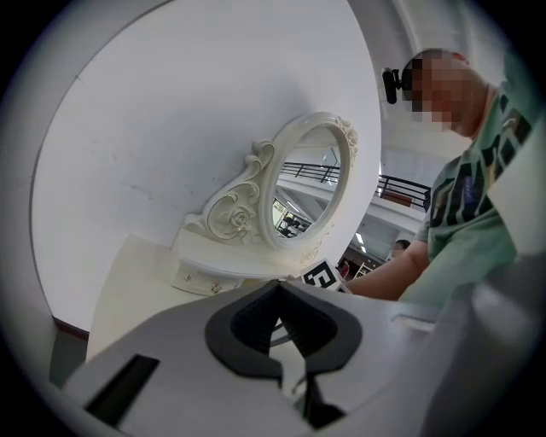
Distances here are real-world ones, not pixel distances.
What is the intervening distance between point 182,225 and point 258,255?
0.938 feet

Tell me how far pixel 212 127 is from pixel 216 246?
313 mm

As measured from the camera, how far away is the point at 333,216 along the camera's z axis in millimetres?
704

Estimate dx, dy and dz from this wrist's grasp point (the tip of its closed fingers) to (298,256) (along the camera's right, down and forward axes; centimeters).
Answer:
(11.2, 15.0, 54.3)

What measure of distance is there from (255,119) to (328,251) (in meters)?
0.908

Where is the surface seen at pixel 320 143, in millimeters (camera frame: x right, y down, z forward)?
(205, -335, 521)

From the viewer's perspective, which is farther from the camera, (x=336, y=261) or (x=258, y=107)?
(x=336, y=261)

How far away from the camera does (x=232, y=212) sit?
0.350 m

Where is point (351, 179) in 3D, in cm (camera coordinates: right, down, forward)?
(45.5, -22.8, 69.3)

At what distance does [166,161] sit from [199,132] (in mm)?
102

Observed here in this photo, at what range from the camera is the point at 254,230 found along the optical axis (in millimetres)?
427

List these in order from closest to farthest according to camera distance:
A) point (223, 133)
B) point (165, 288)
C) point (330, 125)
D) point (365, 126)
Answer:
point (165, 288)
point (223, 133)
point (330, 125)
point (365, 126)

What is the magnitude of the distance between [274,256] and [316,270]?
0.336m

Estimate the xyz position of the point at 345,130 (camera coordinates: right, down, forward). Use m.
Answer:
(0.336, -0.417, 0.499)

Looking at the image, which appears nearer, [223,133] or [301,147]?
[223,133]

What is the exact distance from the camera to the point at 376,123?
777 millimetres

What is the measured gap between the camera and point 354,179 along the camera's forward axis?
2.398 feet

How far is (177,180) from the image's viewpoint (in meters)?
0.259

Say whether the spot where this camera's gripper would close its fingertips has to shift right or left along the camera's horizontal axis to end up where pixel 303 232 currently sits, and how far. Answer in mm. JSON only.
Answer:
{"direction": "right", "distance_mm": 141}

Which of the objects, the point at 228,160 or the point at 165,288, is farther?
the point at 228,160

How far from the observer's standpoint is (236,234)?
0.390m

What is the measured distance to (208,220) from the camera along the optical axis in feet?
1.045

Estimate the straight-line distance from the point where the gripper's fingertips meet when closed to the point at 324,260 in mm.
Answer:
138

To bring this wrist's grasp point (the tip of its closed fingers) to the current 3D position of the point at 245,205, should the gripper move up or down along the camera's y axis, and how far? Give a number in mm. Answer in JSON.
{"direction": "up", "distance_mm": 90}

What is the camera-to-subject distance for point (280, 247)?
0.522 m

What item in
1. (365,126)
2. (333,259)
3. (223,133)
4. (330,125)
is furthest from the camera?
(333,259)

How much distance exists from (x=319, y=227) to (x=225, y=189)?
0.540m
